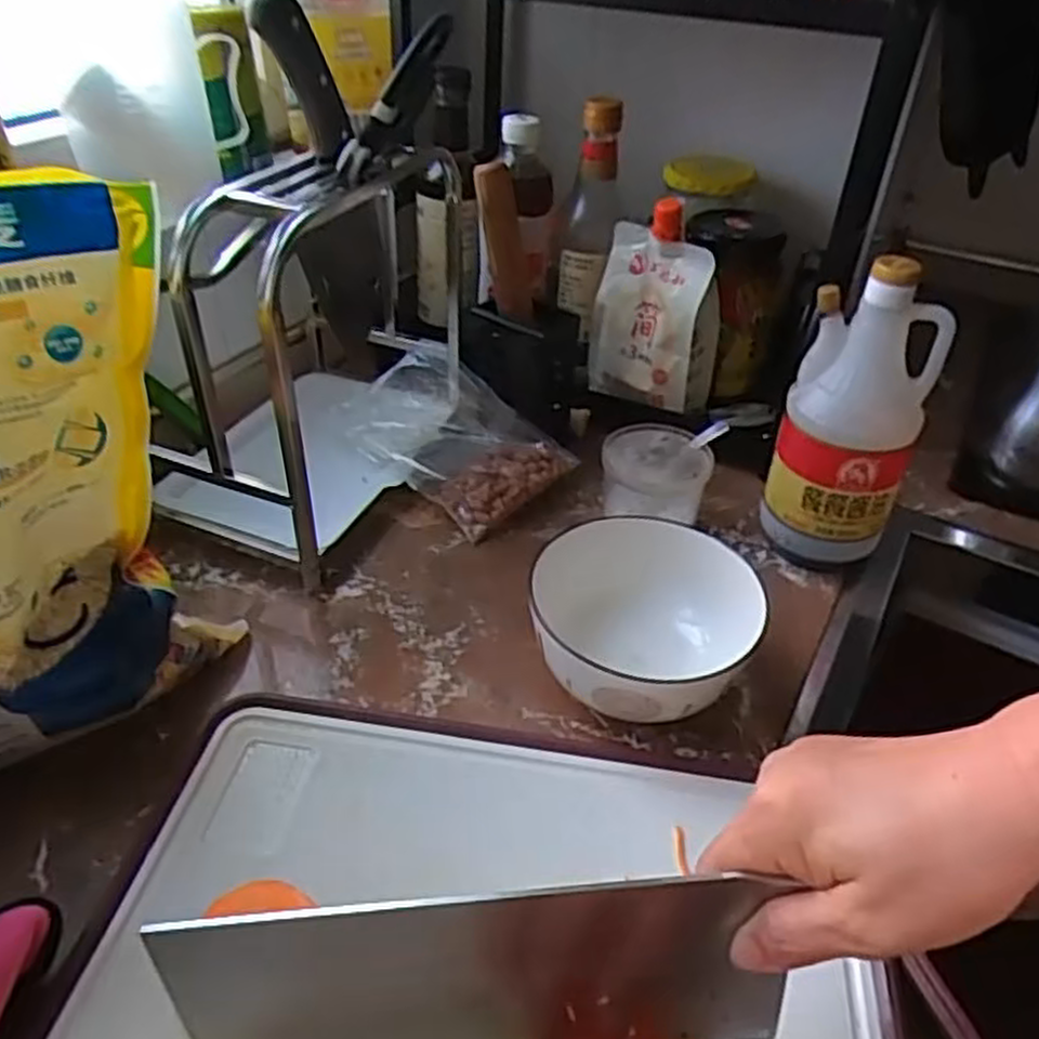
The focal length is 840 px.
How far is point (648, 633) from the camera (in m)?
0.478
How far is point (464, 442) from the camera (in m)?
0.653
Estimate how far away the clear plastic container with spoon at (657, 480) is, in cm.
64.5
